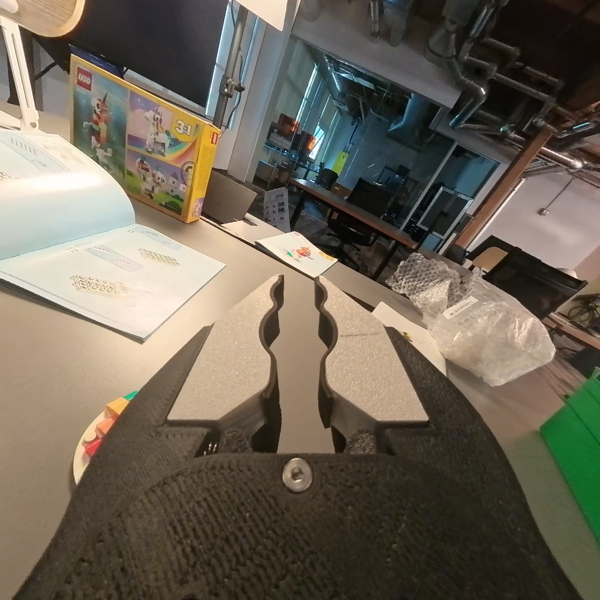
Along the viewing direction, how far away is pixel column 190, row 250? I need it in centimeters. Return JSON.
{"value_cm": 32.9}

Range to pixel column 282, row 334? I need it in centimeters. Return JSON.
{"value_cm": 27.1}

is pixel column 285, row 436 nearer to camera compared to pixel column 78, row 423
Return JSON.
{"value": false}

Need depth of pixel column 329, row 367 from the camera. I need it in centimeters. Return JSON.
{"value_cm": 7.8}

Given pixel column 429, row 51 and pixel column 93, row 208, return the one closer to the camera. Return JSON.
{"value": "pixel column 93, row 208"}

